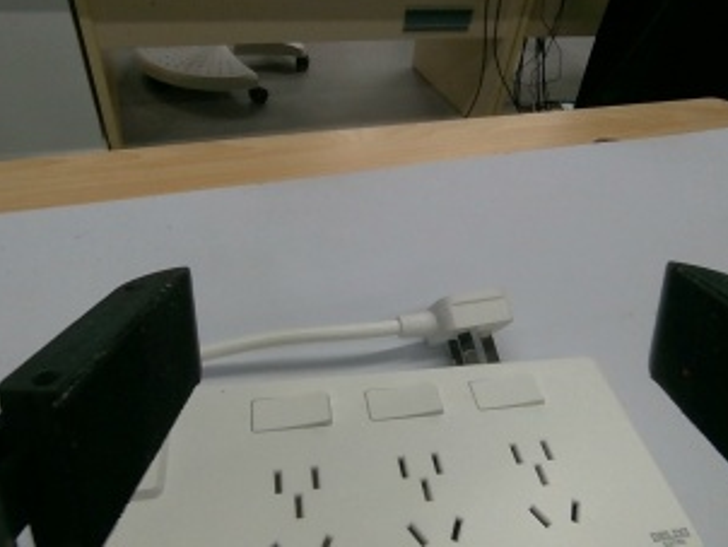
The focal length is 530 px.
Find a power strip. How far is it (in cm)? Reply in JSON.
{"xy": [466, 456], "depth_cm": 19.4}
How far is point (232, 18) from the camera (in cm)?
123.1
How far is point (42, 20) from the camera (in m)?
1.06
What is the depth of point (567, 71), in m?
1.75
